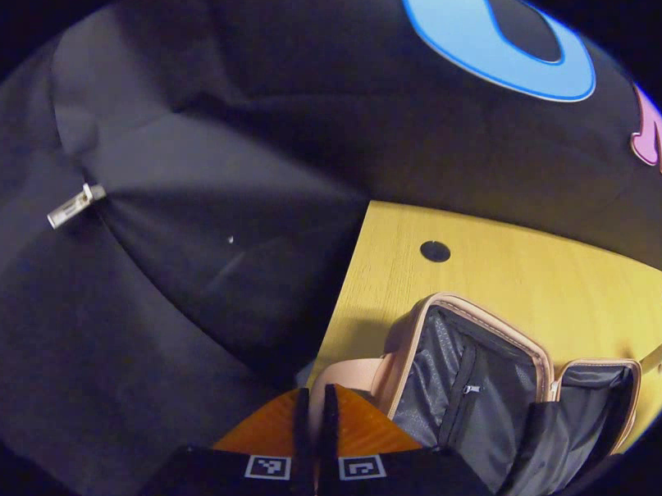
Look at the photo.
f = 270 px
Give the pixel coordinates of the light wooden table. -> (531, 281)
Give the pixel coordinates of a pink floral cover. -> No pink floral cover in view.
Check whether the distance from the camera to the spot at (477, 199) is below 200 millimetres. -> No.
